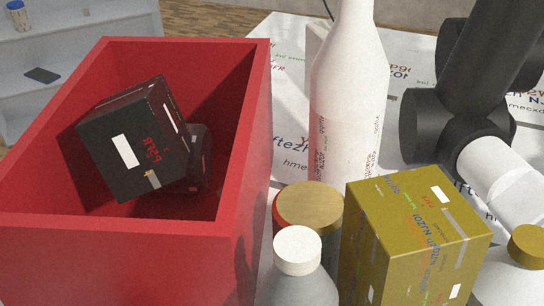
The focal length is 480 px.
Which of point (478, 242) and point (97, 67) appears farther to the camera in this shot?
point (97, 67)

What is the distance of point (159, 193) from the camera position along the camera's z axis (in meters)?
0.600

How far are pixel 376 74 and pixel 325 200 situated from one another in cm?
12.2

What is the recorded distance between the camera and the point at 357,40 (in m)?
0.421

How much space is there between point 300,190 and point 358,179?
0.102 m

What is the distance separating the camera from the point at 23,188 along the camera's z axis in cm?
40.3

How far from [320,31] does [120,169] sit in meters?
0.376

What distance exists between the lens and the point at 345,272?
370 mm

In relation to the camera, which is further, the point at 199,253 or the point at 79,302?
the point at 79,302

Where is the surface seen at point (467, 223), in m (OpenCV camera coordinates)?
(0.121, 0.044, 0.297)

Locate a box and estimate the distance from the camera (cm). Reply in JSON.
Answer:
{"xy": [138, 139], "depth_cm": 41.0}

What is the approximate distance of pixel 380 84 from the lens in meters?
0.439

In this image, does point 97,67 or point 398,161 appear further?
point 398,161

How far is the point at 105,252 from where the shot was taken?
1.133 ft

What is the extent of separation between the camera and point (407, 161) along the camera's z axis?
578 millimetres

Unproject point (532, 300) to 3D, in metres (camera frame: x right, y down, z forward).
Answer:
(0.179, 0.101, 0.330)

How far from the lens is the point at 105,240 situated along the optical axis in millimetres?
337

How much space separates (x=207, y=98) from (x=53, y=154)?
0.678 ft
